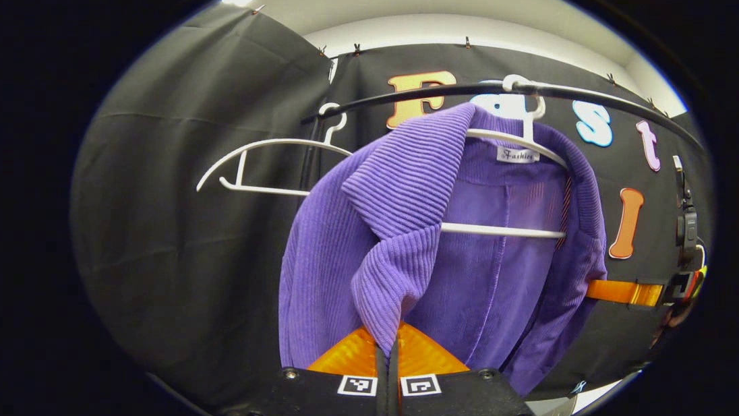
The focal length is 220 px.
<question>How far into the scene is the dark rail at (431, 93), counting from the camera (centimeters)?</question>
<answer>Roughly 22.7 centimeters.</answer>
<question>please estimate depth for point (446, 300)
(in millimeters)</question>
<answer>Roughly 201 millimeters.</answer>
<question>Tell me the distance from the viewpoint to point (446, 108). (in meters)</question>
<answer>Looks like 0.667 meters.</answer>
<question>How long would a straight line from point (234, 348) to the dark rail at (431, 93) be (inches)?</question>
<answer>37.7 inches</answer>
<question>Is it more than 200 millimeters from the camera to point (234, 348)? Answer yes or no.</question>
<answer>Yes</answer>
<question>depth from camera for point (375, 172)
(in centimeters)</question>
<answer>The camera is 12.4 centimeters from point (375, 172).</answer>
